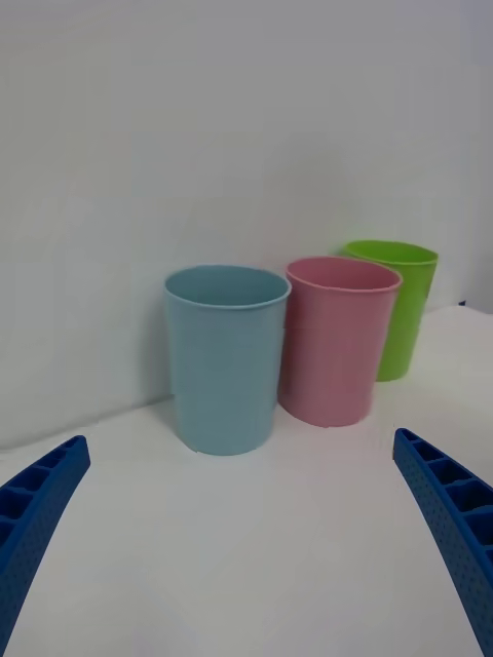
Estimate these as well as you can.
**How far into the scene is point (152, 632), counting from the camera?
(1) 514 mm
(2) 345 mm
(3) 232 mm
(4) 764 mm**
(2)

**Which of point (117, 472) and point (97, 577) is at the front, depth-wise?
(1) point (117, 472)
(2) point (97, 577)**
(2)

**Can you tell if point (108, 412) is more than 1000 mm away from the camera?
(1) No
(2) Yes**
(1)

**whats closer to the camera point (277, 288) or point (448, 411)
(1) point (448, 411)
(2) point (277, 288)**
(2)

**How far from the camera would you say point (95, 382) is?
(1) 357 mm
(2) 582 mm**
(2)

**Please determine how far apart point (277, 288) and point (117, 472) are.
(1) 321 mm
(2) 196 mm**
(1)

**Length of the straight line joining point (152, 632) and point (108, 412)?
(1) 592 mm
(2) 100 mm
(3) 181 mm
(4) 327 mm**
(4)

